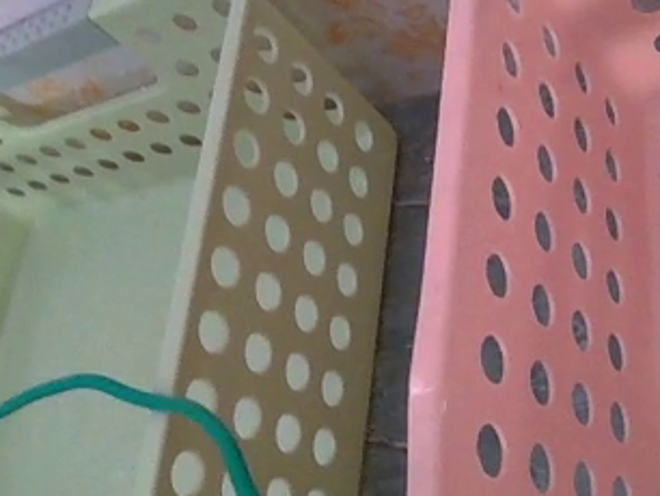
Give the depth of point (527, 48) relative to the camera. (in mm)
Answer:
167mm
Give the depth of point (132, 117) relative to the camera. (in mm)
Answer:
287mm
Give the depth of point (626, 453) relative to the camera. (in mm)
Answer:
174mm
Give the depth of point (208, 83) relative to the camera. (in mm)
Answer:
259mm
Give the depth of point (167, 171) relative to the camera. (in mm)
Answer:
314mm
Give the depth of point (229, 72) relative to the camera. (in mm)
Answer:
191mm
